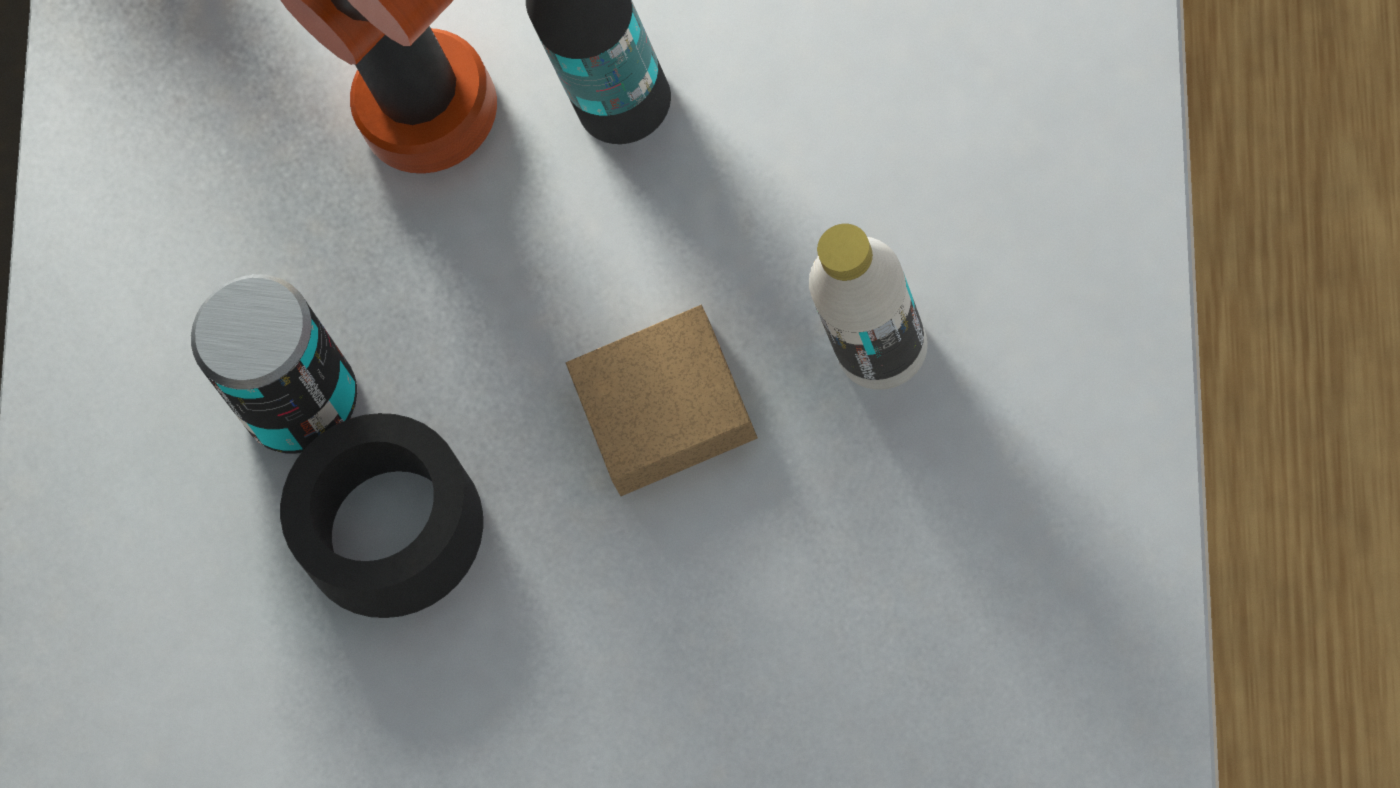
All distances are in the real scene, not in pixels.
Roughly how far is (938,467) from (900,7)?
1.016 feet

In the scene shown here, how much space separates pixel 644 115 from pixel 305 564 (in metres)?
0.351

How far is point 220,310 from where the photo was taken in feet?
8.157

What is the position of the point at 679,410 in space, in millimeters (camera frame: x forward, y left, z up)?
(2496, 12, -10)

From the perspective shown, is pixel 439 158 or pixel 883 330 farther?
pixel 439 158

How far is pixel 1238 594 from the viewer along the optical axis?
3.321 metres

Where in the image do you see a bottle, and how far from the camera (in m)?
[867,308], 2.408 m

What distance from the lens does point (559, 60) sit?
8.238 ft

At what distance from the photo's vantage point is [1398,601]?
329.3 centimetres

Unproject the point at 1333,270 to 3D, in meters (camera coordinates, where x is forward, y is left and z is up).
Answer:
(3.413, -0.515, 0.100)

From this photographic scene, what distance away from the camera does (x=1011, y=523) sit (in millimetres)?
2454

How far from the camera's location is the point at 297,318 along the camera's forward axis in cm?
247.4

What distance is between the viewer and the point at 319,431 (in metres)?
2.540

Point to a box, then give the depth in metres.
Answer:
(661,400), 2.501 metres

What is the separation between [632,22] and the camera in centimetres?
250.6

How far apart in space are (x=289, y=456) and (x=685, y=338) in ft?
0.843

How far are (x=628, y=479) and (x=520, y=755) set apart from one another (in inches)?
6.93
